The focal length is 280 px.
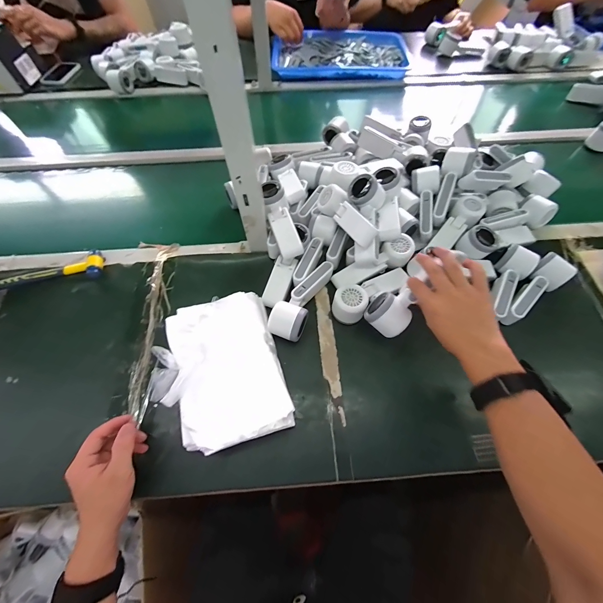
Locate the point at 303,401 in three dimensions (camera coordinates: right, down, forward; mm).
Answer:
(3, 159, 443)

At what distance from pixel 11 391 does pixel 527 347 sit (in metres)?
1.179

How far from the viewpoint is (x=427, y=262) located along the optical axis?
1.278ft

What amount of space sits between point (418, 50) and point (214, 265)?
1.229 meters

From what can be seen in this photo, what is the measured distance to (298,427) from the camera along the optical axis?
16.79 inches

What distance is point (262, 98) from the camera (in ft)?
3.053

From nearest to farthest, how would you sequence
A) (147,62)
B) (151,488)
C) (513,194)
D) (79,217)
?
(151,488) < (513,194) < (147,62) < (79,217)

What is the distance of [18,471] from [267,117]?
117.0 cm

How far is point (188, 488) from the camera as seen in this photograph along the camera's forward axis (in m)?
0.384

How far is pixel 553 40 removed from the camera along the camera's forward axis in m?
0.963

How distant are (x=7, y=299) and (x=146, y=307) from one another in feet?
0.897

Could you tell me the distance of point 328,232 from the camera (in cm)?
54.5

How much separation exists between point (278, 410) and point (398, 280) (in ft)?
1.015

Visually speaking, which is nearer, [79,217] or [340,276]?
[340,276]

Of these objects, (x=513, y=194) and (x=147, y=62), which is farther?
(x=147, y=62)

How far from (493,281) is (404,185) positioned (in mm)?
270

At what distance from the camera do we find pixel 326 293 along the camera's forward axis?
1.741ft

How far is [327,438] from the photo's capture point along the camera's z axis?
0.415m

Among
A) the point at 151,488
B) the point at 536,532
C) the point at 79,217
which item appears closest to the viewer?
the point at 536,532

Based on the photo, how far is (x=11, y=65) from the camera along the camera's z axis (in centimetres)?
85.2

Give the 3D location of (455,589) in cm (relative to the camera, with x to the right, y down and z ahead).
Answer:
(30.4, 56.8, 54.6)

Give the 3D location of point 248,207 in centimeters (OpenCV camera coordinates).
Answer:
(-9.0, -15.9, 46.8)
